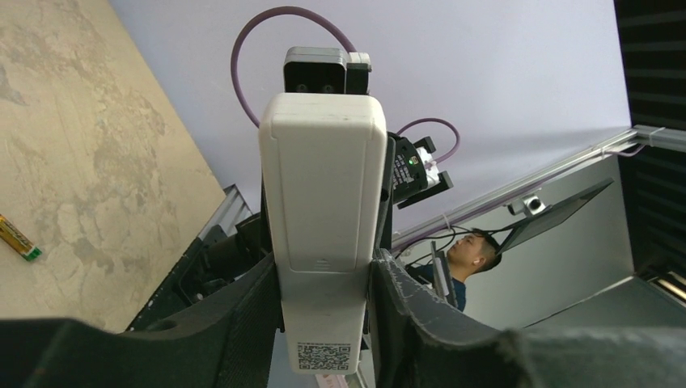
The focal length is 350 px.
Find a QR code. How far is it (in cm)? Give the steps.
Pixel: (320, 356)
Edges: (298, 356), (349, 356)
Apparent size = 349 - 298 = 51 px
True size ≈ 2.4 cm
Depth = focal length * true size / apparent size = 350 * 2.4 / 51 = 16.5 cm
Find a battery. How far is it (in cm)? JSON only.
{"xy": [27, 250], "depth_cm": 28.0}
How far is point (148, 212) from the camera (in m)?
0.462
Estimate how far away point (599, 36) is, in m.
0.744
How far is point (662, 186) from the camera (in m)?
2.339
